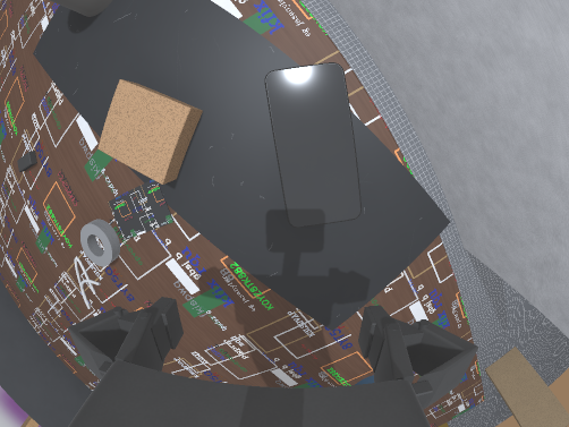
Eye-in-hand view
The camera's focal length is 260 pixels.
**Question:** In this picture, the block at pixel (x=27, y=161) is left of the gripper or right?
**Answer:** Left

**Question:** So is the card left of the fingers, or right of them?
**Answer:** Left

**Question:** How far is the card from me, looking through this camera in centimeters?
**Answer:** About 26.7 cm

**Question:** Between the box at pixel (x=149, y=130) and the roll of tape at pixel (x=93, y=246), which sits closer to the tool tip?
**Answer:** The box

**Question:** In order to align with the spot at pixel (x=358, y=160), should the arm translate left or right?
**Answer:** Right

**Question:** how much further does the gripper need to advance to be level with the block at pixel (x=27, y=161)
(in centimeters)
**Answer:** About 14.6 cm

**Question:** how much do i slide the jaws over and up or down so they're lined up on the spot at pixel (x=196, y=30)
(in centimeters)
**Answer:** Left by 8.9 cm; up by 21.7 cm

